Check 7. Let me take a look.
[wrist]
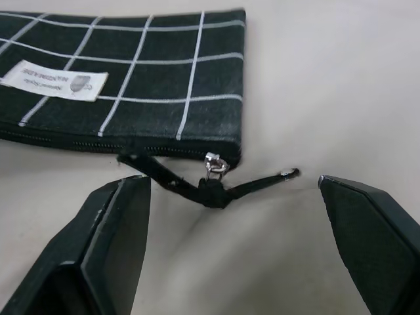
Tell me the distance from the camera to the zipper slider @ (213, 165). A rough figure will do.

12 cm

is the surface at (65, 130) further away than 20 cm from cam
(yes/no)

no

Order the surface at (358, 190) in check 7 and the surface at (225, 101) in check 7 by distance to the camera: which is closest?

the surface at (358, 190) in check 7

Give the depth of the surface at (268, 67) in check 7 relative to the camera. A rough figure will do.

17 cm

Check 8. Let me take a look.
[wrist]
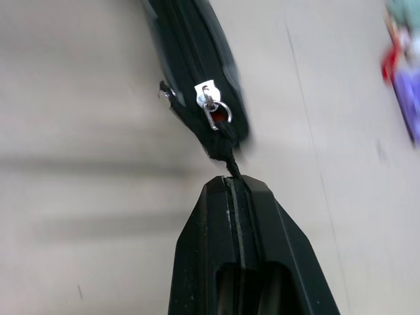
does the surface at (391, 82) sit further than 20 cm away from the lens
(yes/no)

yes

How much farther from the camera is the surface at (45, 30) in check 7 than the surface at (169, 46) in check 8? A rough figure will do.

6 cm

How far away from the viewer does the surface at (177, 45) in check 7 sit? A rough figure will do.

17 cm

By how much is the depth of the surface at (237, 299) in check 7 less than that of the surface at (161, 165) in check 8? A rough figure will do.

8 cm

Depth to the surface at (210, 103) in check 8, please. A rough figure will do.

11 cm

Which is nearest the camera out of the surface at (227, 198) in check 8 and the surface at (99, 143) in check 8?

the surface at (227, 198) in check 8

